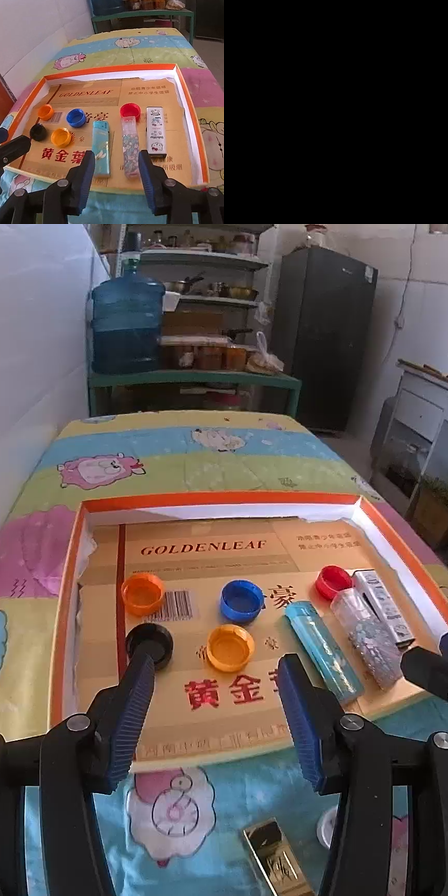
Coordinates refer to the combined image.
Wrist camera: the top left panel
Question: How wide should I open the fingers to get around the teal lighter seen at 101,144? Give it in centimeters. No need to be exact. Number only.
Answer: 2

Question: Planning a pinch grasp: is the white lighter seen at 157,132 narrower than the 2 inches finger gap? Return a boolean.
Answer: true

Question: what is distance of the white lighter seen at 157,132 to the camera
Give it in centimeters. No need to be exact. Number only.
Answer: 19

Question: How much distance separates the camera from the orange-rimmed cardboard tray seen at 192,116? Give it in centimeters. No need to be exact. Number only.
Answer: 19

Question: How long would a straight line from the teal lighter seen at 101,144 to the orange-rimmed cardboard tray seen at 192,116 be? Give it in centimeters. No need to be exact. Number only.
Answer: 13

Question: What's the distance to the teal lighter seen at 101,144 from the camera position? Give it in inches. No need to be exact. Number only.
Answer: 7

